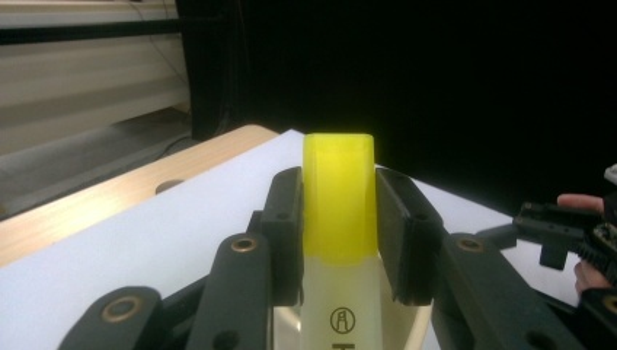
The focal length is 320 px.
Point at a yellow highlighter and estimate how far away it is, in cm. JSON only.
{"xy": [341, 304], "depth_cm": 8.2}
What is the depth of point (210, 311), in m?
0.05
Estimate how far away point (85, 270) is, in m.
0.30
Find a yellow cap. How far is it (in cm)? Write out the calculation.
Location: (339, 159)
Edges: (338, 134), (341, 262)
Size in pixels = sqrt((341 - 338)^2 + (262 - 134)^2) = 128 px
Physical size: about 3.6 cm
Distance from the camera = focal length * physical size / size in pixels = 320 * 3.6 / 128 = 9.0 cm
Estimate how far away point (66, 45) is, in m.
1.14
